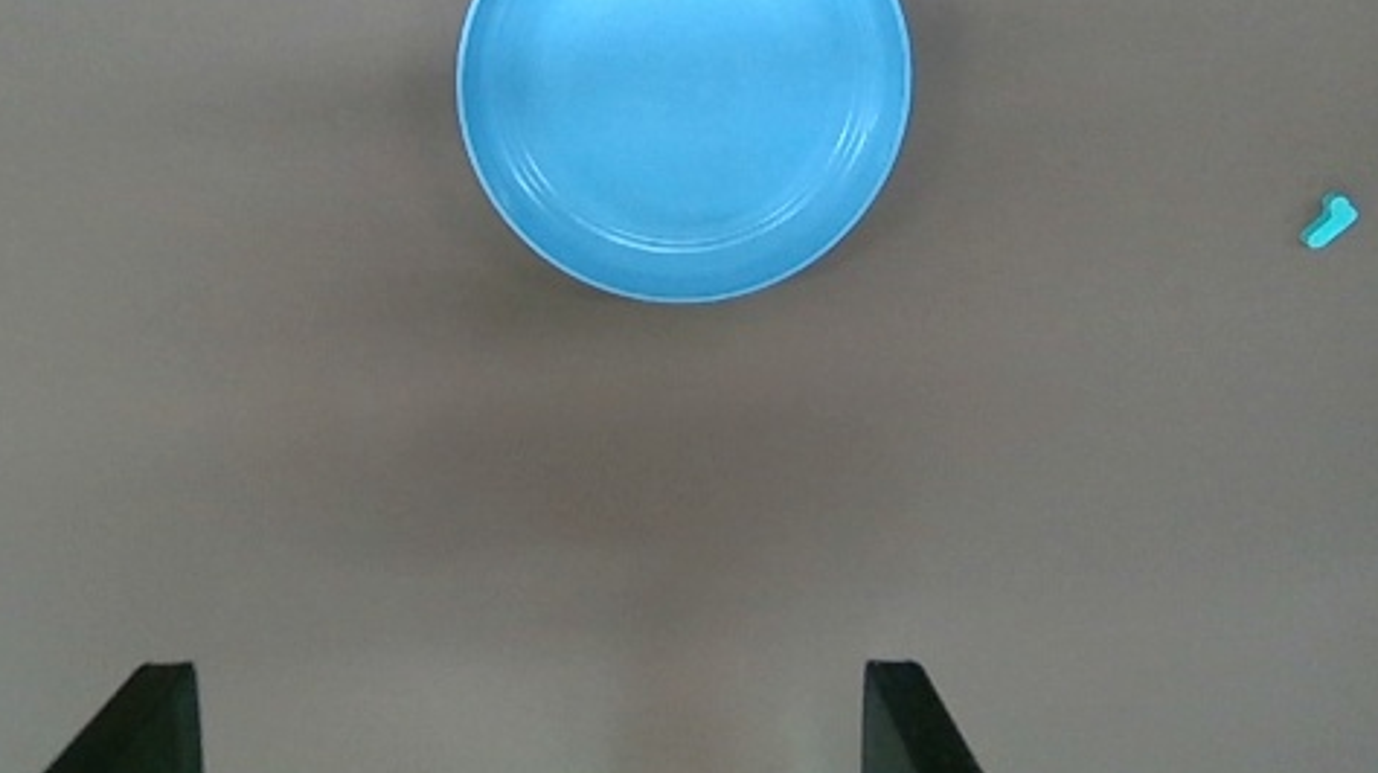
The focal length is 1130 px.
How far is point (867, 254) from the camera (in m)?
0.542
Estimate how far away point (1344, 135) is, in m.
0.519
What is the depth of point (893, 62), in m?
0.489
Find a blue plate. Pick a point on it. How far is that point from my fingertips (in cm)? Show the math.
Where the fingertips would meet: pixel (534, 685), depth ~ 16.4 cm
Blue plate: pixel (684, 88), depth ~ 50.9 cm
Ahead = object depth - fingertip depth = 50.9 - 16.4 = 34.5 cm
Right of the fingertips ~ 4.6 cm
Down from the fingertips ~ -13.9 cm
Distance = sqrt(ahead**2 + right**2 + down**2) = sqrt(34.5**2 + 4.6**2 + (-13.9)**2) = 37.5 cm
